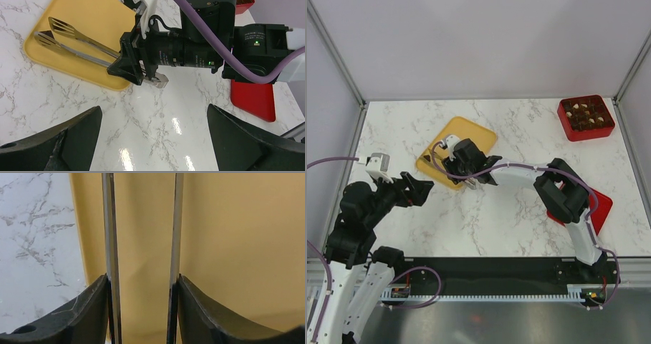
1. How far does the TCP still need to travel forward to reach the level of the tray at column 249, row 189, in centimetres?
6.5 cm.
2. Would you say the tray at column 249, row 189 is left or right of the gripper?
Right.
